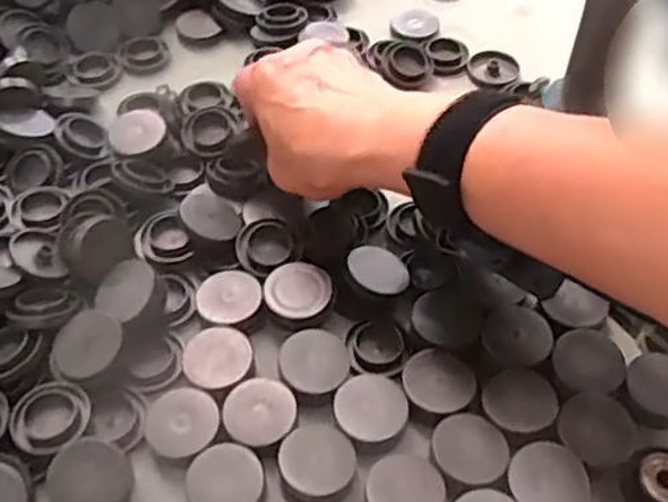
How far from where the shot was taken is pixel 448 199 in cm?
30.5

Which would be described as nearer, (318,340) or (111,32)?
(318,340)

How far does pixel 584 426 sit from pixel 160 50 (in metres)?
0.352

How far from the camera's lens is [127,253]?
38.6 centimetres

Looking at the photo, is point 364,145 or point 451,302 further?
point 451,302

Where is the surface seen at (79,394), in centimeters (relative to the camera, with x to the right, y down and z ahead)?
(-11.3, 6.4, 34.0)

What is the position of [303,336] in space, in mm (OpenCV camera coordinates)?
(-14, 40, 361)

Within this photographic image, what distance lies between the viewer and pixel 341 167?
33.2cm

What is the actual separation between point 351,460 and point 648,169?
165mm

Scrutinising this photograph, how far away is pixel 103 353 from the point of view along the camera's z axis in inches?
13.76

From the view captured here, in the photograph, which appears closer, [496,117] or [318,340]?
[496,117]

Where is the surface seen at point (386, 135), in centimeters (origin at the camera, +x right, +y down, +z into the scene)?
(2.2, -4.8, 31.7)

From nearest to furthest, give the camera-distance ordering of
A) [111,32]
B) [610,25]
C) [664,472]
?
[664,472] < [610,25] < [111,32]

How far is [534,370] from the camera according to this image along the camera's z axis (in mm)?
350

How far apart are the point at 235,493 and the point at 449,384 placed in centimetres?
10.5

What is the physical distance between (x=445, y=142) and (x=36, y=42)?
1.020ft

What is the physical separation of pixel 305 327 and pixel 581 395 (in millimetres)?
130

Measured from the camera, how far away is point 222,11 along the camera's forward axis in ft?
1.715

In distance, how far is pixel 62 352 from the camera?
0.351 m

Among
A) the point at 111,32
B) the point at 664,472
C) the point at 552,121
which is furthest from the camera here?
the point at 111,32

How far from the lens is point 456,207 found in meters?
0.306

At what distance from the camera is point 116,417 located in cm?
34.4

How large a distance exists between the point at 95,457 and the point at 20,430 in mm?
39
